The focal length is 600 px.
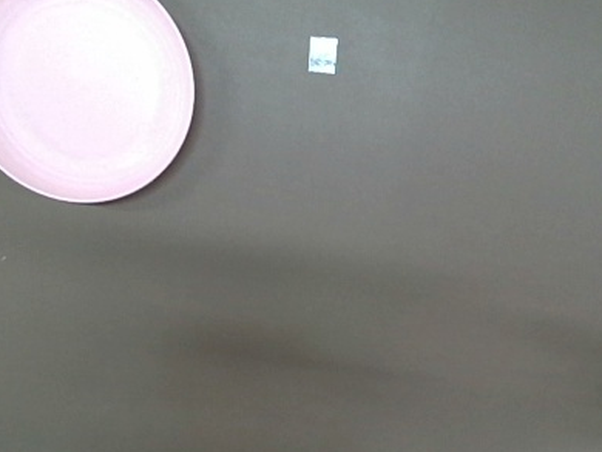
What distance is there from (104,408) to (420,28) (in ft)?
1.554

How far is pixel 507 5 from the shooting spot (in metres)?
0.539

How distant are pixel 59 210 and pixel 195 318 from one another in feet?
0.525

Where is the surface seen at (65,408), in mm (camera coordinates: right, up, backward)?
(-237, -184, -598)

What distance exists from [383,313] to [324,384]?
9.4 centimetres

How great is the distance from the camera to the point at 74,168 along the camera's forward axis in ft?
1.830

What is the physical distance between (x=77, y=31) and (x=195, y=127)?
125 millimetres

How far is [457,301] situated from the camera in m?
0.580

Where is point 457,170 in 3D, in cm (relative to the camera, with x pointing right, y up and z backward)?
(14.7, 5.1, -56.1)

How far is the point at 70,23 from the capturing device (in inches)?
21.27

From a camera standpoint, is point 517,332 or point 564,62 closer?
point 564,62

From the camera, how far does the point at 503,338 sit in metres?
0.586

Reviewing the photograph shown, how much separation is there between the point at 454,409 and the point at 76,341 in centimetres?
38.6

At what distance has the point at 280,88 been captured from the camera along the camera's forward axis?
55.1cm

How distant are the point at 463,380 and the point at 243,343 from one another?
227mm

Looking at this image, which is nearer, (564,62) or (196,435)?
(564,62)

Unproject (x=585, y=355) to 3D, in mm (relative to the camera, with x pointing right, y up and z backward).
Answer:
(292, -133, -588)

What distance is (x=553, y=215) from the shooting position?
22.33 inches

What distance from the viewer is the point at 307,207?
567 millimetres

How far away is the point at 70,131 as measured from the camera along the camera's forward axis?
555mm
